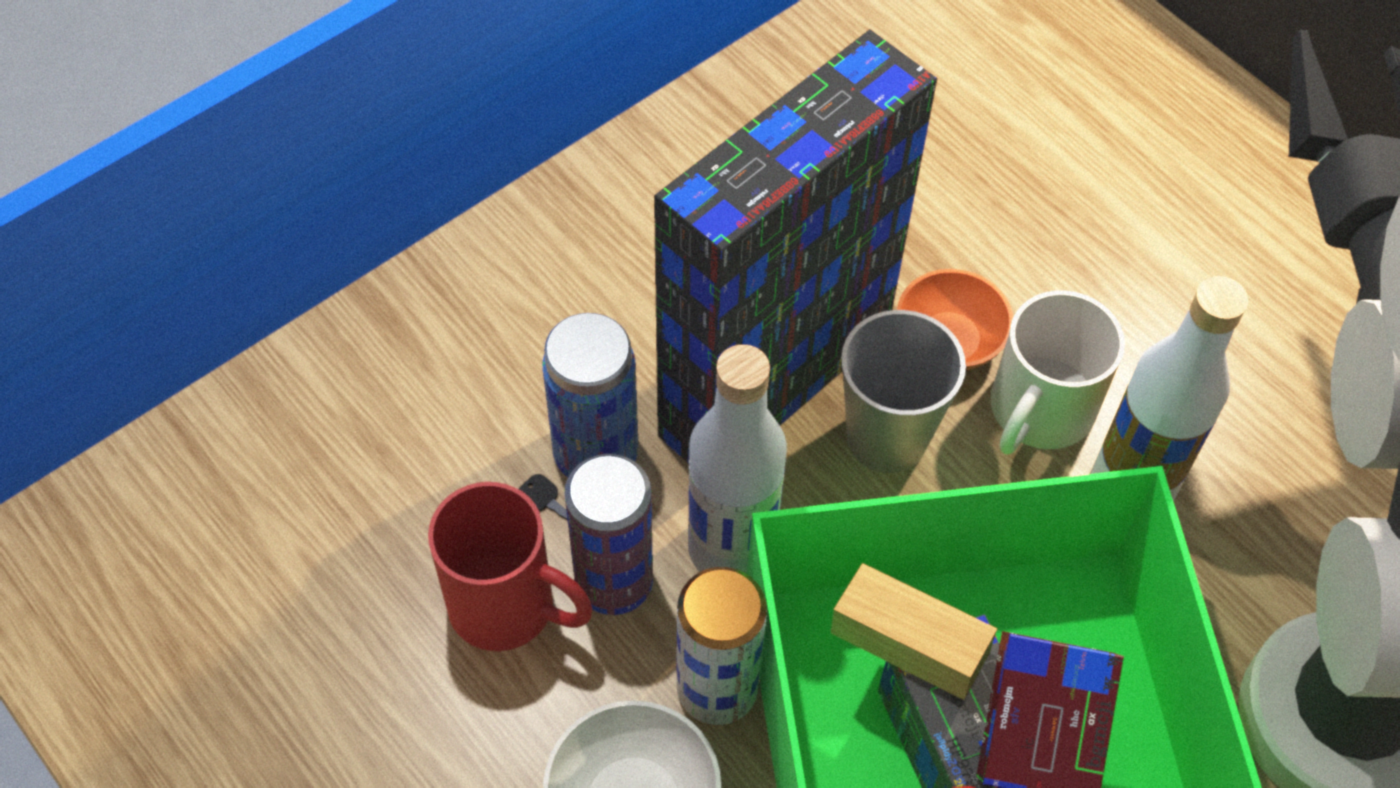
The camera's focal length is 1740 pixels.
The mug located at (1058, 352) and the bottle located at (734, 462): which is further from the camera? Answer: the mug
Estimate the distance that separates the spot at pixel (1271, 731) and the spot at pixel (618, 709). Roughly is fine. Answer: about 16 in
Tell me how far into the scene the box located at (1049, 715) sits, measured from the camera. Roughly is fine. Answer: about 39 in
